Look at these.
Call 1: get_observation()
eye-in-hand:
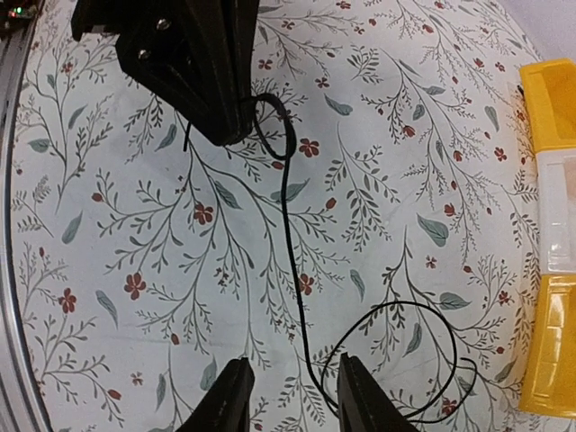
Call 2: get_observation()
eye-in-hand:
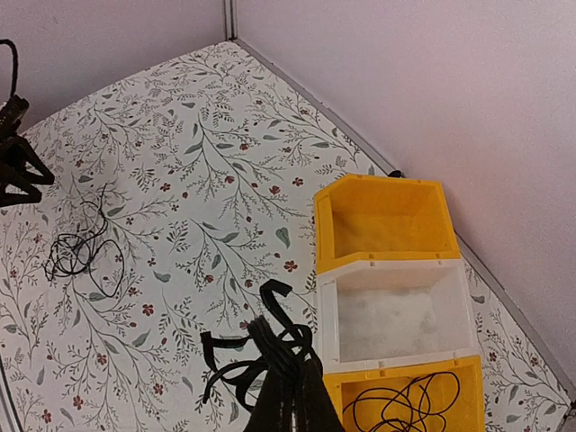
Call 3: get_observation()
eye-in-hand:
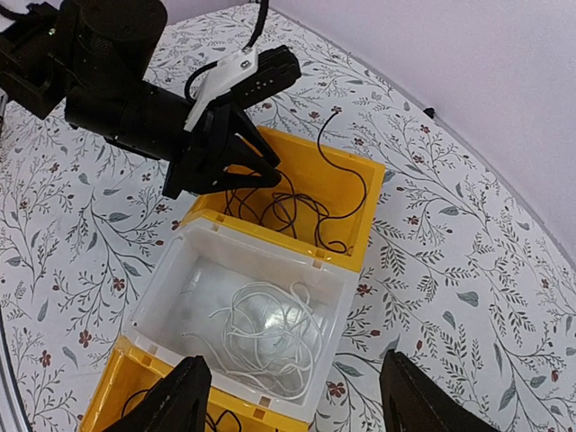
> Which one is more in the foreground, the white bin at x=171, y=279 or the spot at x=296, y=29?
The white bin at x=171, y=279
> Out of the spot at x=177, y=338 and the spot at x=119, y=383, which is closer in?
The spot at x=119, y=383
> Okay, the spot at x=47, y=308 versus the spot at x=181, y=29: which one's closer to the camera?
The spot at x=47, y=308
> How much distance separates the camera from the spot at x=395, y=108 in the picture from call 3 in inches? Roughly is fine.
18 inches
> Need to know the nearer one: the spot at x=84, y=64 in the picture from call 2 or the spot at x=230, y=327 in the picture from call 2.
The spot at x=230, y=327 in the picture from call 2
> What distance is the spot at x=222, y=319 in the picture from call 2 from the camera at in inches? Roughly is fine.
14 inches
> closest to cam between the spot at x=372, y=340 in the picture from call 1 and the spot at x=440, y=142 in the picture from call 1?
The spot at x=372, y=340 in the picture from call 1
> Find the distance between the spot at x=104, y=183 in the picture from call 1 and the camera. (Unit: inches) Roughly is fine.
8 inches
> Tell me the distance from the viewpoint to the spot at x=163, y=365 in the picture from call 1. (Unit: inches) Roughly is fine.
7 inches
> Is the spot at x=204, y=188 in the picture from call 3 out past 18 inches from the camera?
No
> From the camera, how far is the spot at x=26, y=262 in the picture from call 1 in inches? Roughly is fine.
8 inches
